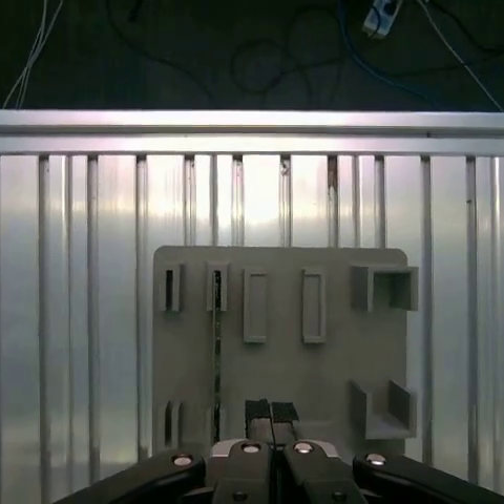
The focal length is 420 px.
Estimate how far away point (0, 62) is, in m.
1.143
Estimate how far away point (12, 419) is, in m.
0.336
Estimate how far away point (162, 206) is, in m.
0.343
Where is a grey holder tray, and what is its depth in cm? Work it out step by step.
Position in the image: (311, 320)
Endpoints: (153, 349), (405, 353)
Span in pixels = √((405 − 153)² + (353 − 349)²) = 252 px
True span ≈ 20.5 cm
Distance = focal length × true span / span in pixels = 420 × 20.5 / 252 = 34.2 cm
